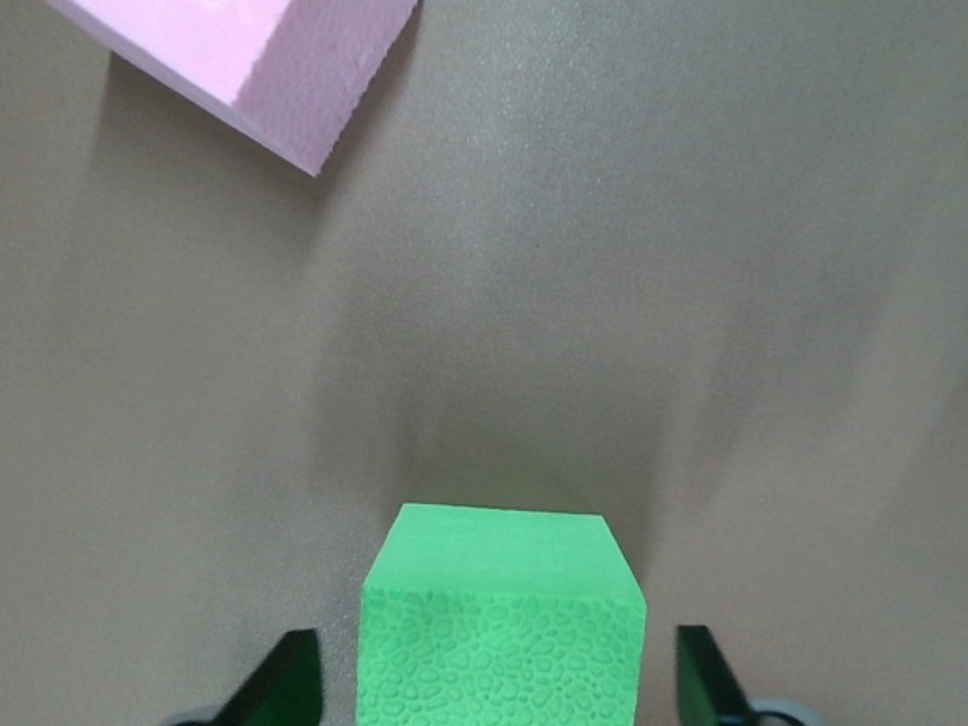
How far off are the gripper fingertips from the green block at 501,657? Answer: Approx. 2.7 centimeters.
